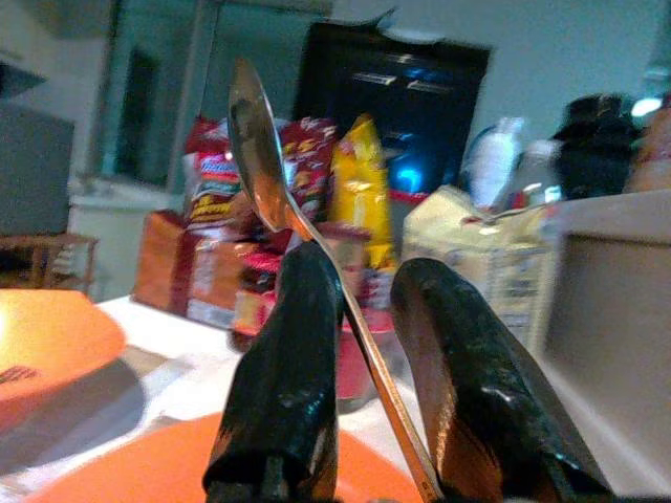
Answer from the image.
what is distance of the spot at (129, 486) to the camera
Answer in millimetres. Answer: approx. 215 mm
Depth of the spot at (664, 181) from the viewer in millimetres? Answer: approx. 415 mm
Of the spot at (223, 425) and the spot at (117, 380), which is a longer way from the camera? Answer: the spot at (117, 380)
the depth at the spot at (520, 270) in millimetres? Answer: approx. 369 mm
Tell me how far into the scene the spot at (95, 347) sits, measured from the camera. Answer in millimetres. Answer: approx. 289 mm
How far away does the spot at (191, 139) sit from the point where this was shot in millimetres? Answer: approx. 519 mm
